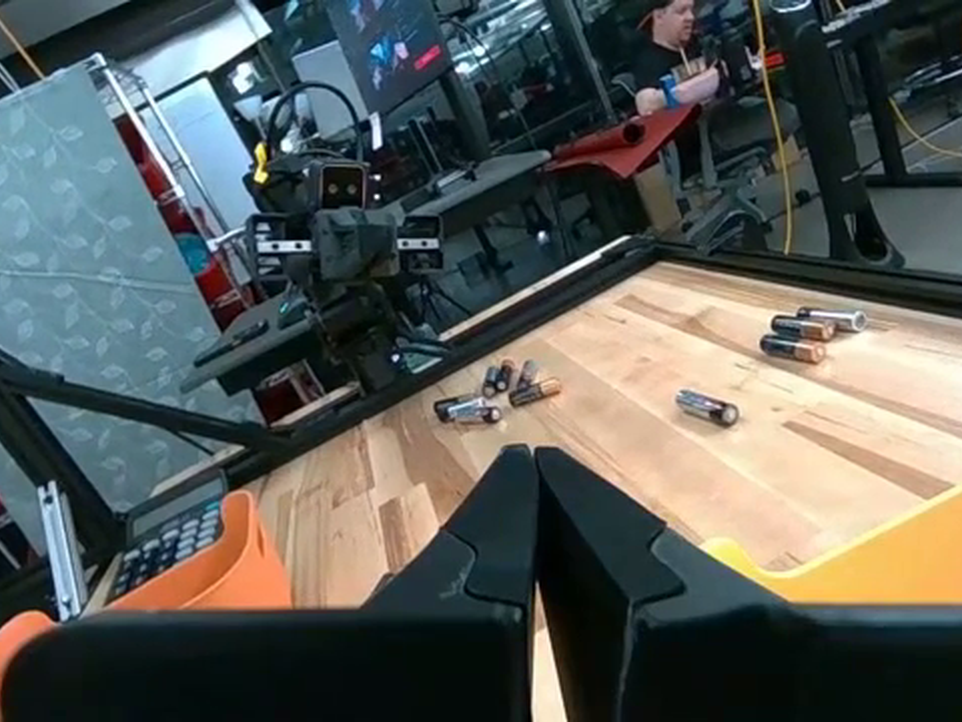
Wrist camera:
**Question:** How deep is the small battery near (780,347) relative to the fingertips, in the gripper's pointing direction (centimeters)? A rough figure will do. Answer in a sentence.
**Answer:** The gripper's remaining advance to be level with the small battery near (780,347) is 35 cm.

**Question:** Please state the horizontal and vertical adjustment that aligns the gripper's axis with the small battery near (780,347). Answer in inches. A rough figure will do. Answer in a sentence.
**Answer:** To center the small battery near (780,347) on the tool axis, the gripper moves 8 in right and 4 in down.

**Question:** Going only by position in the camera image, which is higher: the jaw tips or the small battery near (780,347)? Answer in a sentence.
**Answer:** The small battery near (780,347) is higher in the camera image.

